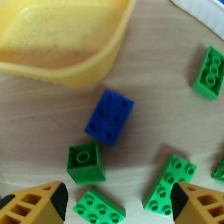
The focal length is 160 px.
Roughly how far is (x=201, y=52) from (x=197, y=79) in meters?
0.060

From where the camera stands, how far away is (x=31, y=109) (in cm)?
17.4

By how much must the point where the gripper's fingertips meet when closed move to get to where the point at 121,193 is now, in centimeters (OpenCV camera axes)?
(0.3, 3.8, 6.1)

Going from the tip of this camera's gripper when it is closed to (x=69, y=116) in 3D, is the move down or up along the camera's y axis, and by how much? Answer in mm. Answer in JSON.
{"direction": "up", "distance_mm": 45}

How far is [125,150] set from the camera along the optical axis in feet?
0.521

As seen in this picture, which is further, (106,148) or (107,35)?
(107,35)

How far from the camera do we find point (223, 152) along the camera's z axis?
14.9 centimetres

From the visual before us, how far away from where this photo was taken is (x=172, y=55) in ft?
0.571

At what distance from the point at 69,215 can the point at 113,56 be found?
7.39 inches

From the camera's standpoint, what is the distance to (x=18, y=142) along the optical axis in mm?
168

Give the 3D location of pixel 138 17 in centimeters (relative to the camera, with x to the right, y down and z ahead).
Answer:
(3.6, -13.6, 18.8)

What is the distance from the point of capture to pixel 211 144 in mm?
152

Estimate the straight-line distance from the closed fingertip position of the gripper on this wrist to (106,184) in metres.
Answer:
0.071

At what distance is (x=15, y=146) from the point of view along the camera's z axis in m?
0.167

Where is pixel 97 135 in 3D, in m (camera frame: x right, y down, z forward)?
(-0.014, 0.022, 0.145)

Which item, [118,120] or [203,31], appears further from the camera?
[203,31]

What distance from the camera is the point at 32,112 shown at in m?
0.173

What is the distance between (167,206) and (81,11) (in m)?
0.276

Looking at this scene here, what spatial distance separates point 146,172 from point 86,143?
0.070m

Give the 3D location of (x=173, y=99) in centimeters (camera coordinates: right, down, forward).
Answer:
(6.9, -1.4, 16.5)

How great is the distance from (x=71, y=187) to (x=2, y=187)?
11.9cm

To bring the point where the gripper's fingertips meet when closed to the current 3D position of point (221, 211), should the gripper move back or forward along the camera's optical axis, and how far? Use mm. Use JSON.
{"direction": "back", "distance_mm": 39}

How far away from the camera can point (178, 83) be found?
0.168 meters

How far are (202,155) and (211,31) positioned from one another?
0.617ft

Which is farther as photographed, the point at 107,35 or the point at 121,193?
the point at 107,35
